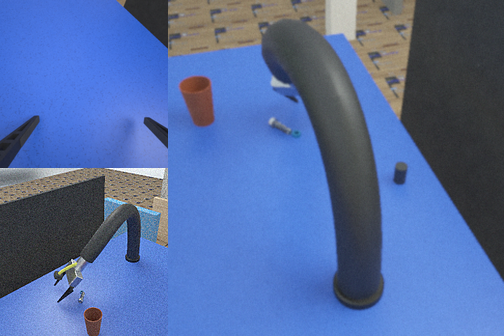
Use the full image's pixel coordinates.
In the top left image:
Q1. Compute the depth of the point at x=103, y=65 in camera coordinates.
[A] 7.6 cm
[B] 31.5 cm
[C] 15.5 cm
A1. [C]

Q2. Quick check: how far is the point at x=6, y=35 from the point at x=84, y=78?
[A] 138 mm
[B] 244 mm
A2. [A]

